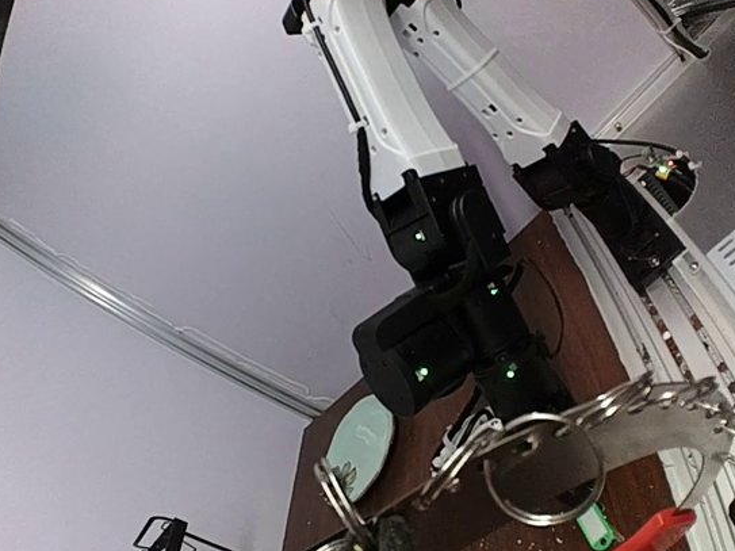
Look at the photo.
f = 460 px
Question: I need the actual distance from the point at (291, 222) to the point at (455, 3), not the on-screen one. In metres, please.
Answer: 0.470m

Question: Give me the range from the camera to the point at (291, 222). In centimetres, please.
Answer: 75.7cm

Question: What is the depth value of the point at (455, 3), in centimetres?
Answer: 36.8cm

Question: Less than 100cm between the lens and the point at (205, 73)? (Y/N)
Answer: Y

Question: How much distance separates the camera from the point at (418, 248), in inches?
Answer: 12.7in

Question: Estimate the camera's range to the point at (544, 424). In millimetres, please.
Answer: 82mm

